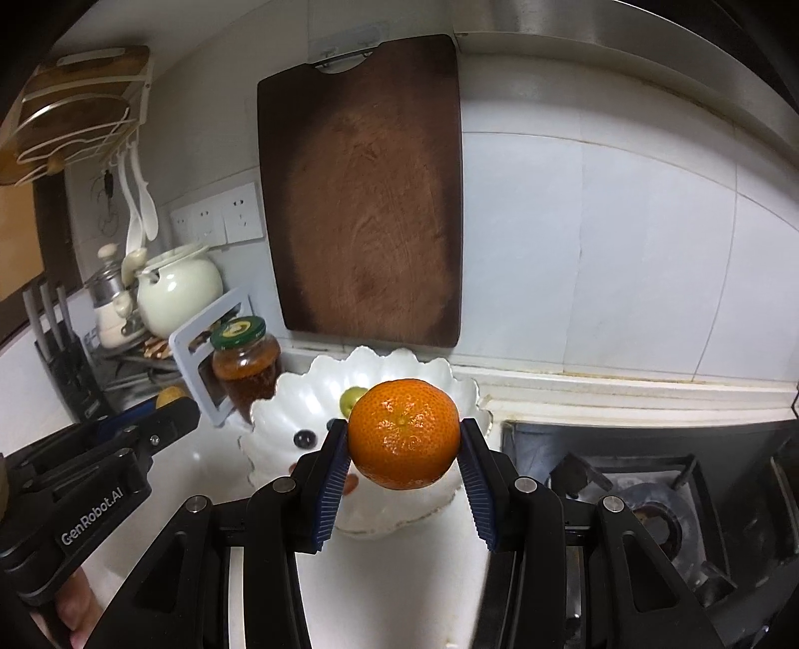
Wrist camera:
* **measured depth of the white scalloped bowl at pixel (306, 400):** 408 mm
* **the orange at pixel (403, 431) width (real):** 40 mm
